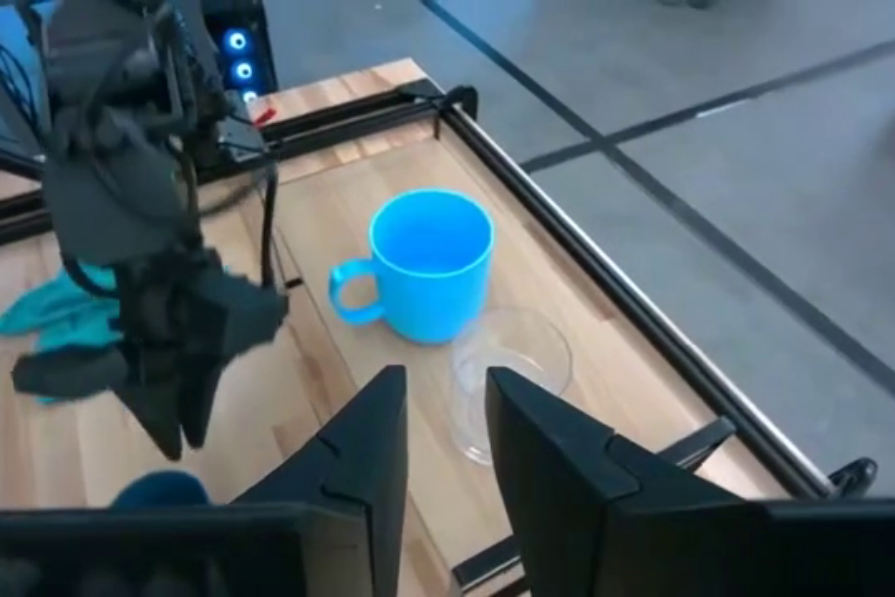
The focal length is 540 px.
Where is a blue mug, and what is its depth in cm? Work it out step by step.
Location: (431, 226)
Opposite edges: (396, 330), (434, 190)
Apparent span = sqrt((434 - 396)^2 + (330 - 190)^2) = 145 px
True span ≈ 10.9 cm
Distance = focal length * true span / apparent span = 540 * 10.9 / 145 = 40.6 cm
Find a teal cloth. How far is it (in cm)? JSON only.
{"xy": [58, 312], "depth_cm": 62.1}
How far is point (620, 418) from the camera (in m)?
0.385
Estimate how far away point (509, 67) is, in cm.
268.7
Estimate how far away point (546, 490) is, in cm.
7.9
